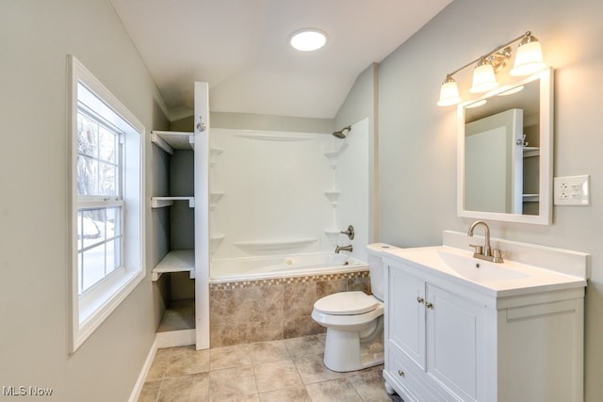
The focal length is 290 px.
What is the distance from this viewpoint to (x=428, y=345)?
1.50 meters

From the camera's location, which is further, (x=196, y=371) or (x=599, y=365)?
(x=196, y=371)

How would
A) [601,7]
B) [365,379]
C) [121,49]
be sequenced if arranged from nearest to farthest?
1. [601,7]
2. [121,49]
3. [365,379]

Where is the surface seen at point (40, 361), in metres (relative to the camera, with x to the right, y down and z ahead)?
(-0.76, 0.47, 0.86)

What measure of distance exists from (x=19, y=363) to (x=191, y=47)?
207 cm

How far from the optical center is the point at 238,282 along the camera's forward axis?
7.97ft

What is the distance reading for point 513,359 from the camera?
1.15 metres

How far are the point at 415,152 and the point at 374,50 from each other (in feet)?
3.24

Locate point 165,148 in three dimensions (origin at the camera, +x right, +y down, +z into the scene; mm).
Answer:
(-1290, -500, 2787)

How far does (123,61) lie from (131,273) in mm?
1271

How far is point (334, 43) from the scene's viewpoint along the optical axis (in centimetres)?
246

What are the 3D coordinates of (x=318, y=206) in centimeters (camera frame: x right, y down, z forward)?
(22, 7, 370)

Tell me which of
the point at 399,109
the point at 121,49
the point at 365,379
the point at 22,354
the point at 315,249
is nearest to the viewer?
the point at 22,354

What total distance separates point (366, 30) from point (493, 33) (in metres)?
0.93

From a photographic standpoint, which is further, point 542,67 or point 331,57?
point 331,57

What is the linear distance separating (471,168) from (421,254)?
0.61 metres

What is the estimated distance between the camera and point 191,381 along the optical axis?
1.99m

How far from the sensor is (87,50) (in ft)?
3.97

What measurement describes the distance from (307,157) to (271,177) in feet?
1.69

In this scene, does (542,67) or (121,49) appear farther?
(121,49)

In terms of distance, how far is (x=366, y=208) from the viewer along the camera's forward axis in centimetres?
291

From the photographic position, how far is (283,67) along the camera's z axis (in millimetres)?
2844

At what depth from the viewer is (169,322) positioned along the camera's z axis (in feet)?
8.70
